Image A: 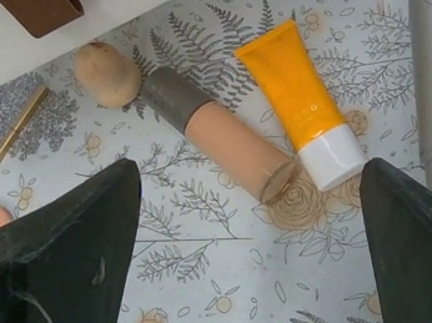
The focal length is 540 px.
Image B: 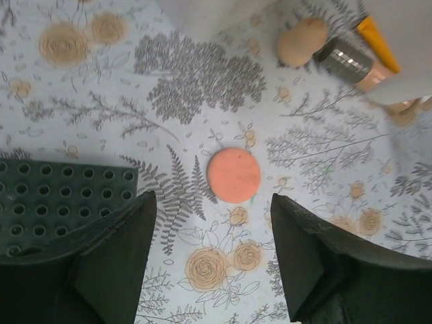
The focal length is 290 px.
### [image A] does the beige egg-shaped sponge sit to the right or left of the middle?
left

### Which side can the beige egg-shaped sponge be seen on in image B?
right

